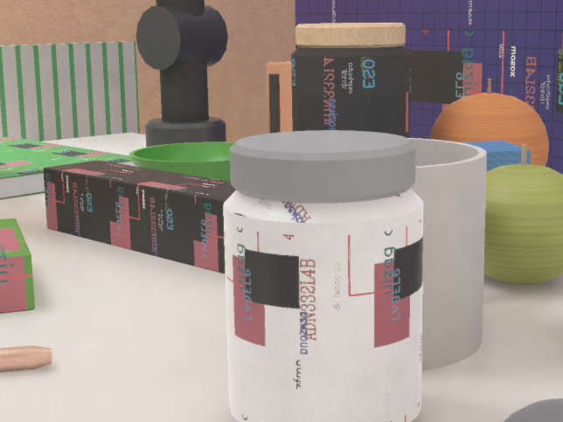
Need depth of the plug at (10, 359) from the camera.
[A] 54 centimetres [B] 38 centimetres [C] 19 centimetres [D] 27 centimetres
[B]

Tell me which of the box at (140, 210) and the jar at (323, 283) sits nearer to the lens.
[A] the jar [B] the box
[A]

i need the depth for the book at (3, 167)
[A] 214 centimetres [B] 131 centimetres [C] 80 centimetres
[C]

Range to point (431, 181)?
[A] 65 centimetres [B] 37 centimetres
[B]

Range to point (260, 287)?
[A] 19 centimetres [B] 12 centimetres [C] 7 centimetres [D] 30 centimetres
[D]

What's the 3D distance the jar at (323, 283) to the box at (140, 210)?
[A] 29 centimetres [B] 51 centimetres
[A]

